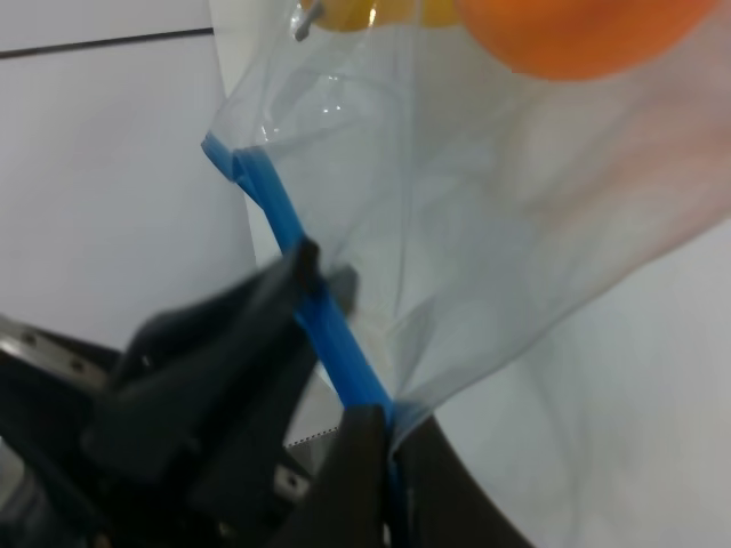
Q: Estimate how far from the lens the surface at (184,19) is.
A: Its depth is about 29.3 inches.
Q: What is the direct line distance between the surface at (139,174) and the surface at (102,190)?
A: I get 1.8 inches.
Q: Let me know the depth of the surface at (102,190).
A: 30.7 inches, roughly.
